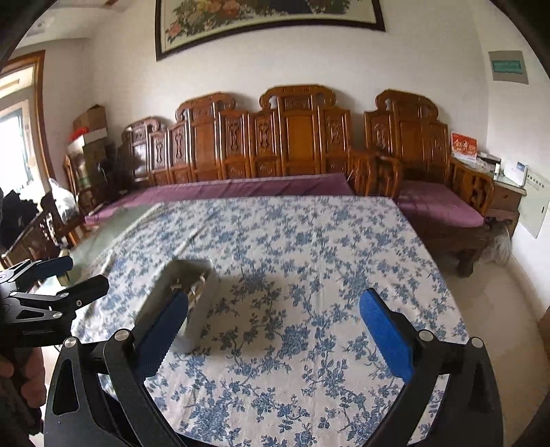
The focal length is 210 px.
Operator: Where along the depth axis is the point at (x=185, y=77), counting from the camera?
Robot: 124.5 cm.
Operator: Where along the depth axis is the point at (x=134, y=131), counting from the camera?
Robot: 147.8 cm.
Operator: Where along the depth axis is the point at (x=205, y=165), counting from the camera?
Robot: 149.0 cm.
